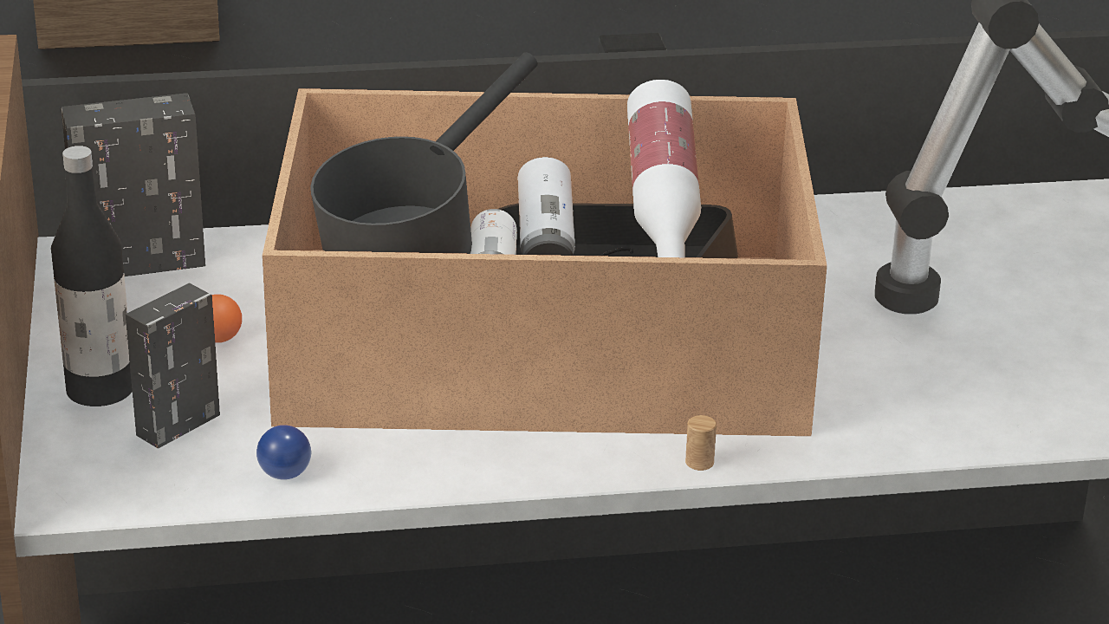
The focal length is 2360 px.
| distance from camera to the pot at column 405, row 185 (meters) | 2.68 |
| the surface at column 154, row 51 observed depth (meters) | 5.02 |
| depth reading for the box at column 145, row 177 (meters) | 2.83 |
| the surface at column 204, row 591 distance to camera (meters) | 3.46 |
| distance camera to the jar at column 546, row 208 (meters) | 2.70 |
| viewer distance to the surface at column 561, row 334 (meters) | 2.56 |
| front-most of the surface at column 654, row 94, the surface at column 2, row 454 | surface at column 2, row 454 |
